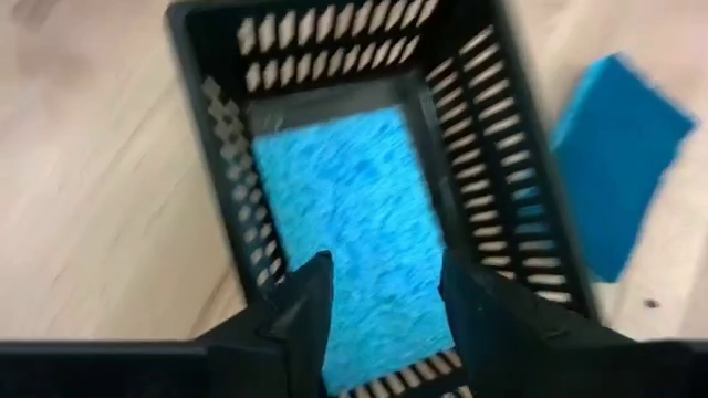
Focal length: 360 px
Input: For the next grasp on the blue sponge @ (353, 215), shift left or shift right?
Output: left
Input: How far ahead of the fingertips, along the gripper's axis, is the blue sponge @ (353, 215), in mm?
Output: roughly 33 millimetres
